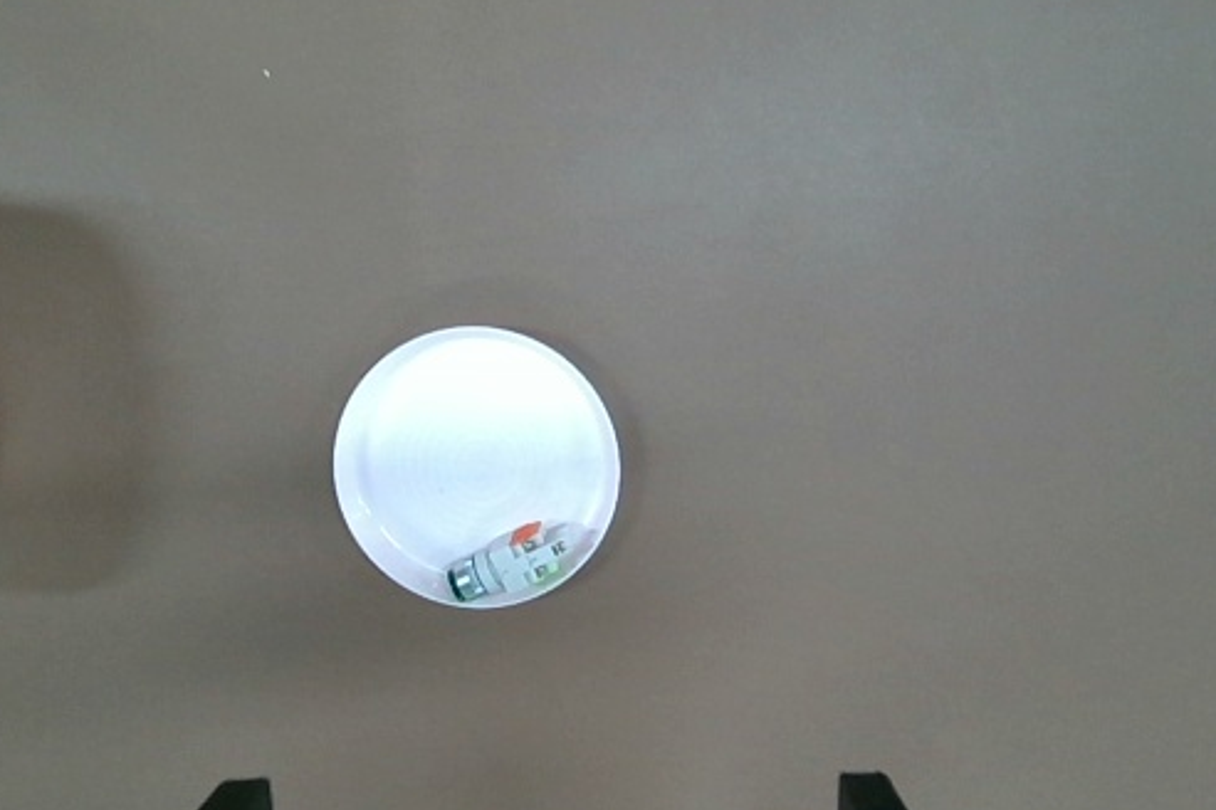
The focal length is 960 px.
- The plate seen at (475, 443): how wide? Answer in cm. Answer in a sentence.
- To fit around the plate seen at (475, 443), the fingers should spread 18.6 centimetres.
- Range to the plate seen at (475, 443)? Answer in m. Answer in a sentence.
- The plate seen at (475, 443) is at a depth of 0.623 metres.
